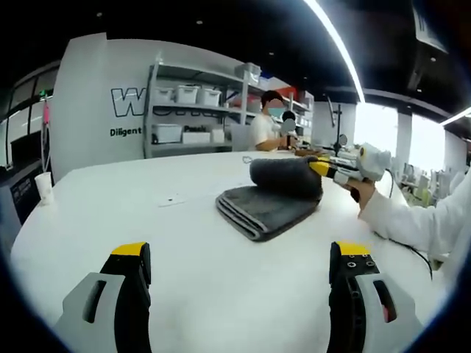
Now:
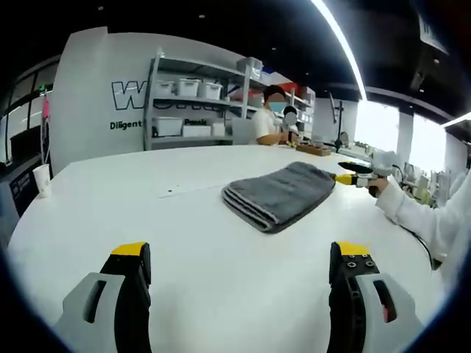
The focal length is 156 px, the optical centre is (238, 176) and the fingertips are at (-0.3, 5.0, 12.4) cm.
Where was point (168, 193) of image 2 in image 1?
[166, 202]
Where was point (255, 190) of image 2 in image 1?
[248, 199]
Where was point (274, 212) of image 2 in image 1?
[264, 222]
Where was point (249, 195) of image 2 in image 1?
[241, 204]
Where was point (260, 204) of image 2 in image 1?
[251, 213]
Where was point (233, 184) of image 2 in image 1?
[227, 192]
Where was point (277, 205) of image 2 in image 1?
[268, 214]
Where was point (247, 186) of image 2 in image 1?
[241, 195]
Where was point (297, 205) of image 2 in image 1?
[287, 214]
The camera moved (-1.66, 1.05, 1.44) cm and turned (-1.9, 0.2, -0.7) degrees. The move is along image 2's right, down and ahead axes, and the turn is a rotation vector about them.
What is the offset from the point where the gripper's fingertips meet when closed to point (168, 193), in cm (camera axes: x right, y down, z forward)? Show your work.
In image 1: (166, 202)
Lens distortion: small
With the camera's turn undone = (166, 202) rotated by (1.9, -0.2, 0.7) degrees = (165, 196)
Disparity in x = 165 - 168 = -3 px, too small to triangulate
Estimated depth ~ 33.0 cm
Right of the camera ~ -16.0 cm
Down from the camera ~ 4.0 cm
From the fingertips = (right, down, depth) - fingertips = (-16.0, 4.0, 33.0) - (-0.3, 5.0, 12.4) = (-15.7, -1.0, 20.6) cm
Between the fingers? no
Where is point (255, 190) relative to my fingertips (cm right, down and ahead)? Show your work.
In image 1: (248, 199)
Lens distortion: small
With the camera's turn undone = (248, 199) rotated by (1.9, -0.2, 0.7) degrees = (247, 194)
Disparity in x = 247 - 255 = -8 px, too small to triangulate
Estimated depth ~ 32.6 cm
Right of the camera ~ 3.5 cm
Down from the camera ~ 3.1 cm
From the fingertips = (right, down, depth) - fingertips = (3.5, 3.1, 32.6) - (-0.3, 5.0, 12.4) = (3.8, -1.9, 20.2) cm
Between the fingers? no
